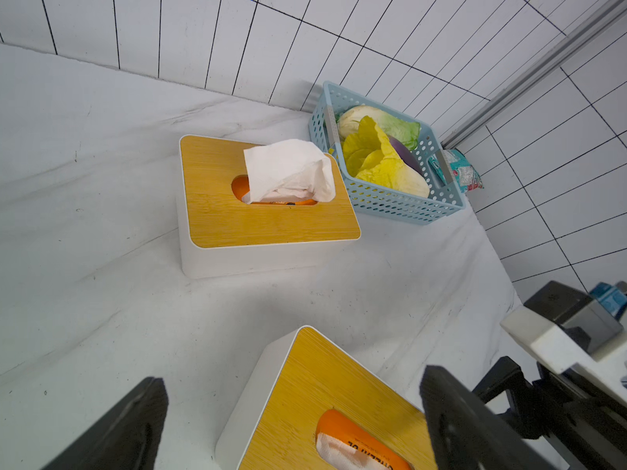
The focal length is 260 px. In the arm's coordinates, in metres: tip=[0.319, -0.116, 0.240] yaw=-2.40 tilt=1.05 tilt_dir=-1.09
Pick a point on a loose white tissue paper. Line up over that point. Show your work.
Loose white tissue paper: pixel (287, 167)
Going straight down, the gripper lands at: (187, 395)
Offset right in the image ~ 0.046 m
Offset up in the image ~ 0.187 m
Image right, in the arm's axes = (cos(yaw), sin(yaw)) = (cos(-2.40), sin(-2.40)) = (-0.737, -0.675)
Image up, in the arm's axes = (-sin(yaw), cos(yaw)) = (0.675, -0.737)
Move = offset right * image right + offset up * image up = 0.046 * (-0.737, -0.675) + 0.187 * (0.675, -0.737) = (0.092, -0.169) m
Goal = tip + move = (0.319, -0.116) + (0.092, -0.169) = (0.411, -0.285) m
Distance to move = sqrt(0.092**2 + (-0.169)**2) = 0.192 m
Lined up already (within 0.02 m)? 0.192 >= 0.02, so no
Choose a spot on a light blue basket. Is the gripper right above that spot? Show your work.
Light blue basket: pixel (399, 203)
Going straight down, the gripper lands at: (187, 395)
Offset right in the image ~ 0.305 m
Offset up in the image ~ 0.277 m
Image right, in the arm's axes = (cos(yaw), sin(yaw)) = (cos(-2.40), sin(-2.40)) = (-0.737, -0.675)
Image up, in the arm's axes = (-sin(yaw), cos(yaw)) = (0.675, -0.737)
Move = offset right * image right + offset up * image up = 0.305 * (-0.737, -0.675) + 0.277 * (0.675, -0.737) = (-0.038, -0.410) m
Goal = tip + move = (0.319, -0.116) + (-0.038, -0.410) = (0.281, -0.526) m
Distance to move = sqrt((-0.038)**2 + (-0.410)**2) = 0.412 m
Lined up (within 0.02 m)? 0.412 >= 0.02, so no
